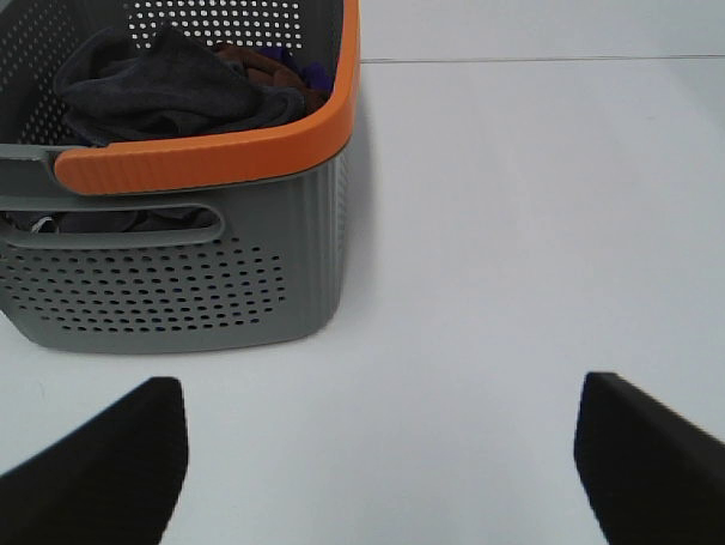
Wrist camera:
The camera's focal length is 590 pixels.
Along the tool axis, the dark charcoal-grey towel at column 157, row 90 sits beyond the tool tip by 14.3 in.
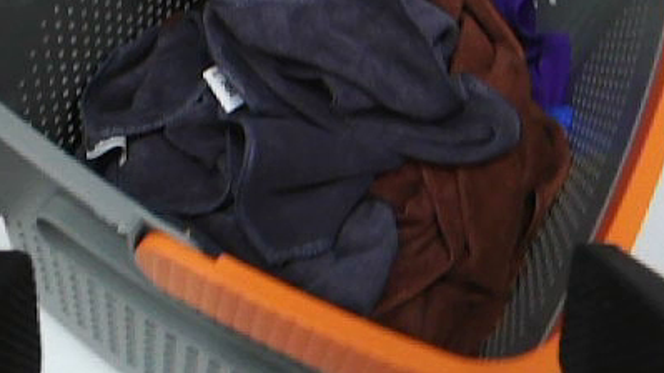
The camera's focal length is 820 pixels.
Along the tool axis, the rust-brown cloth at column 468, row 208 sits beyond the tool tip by 10.6 in.
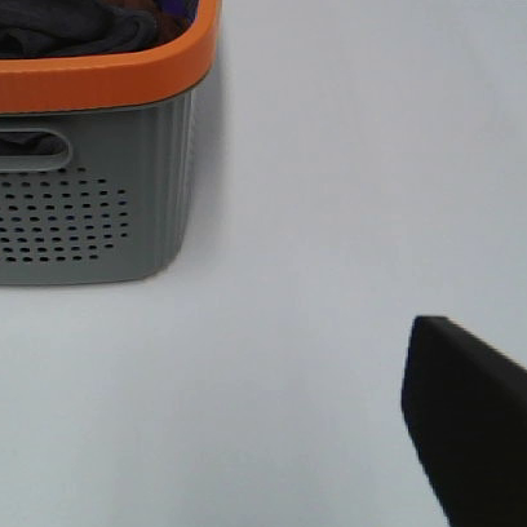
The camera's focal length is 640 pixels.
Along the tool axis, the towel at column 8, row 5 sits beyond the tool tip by 14.7 in.
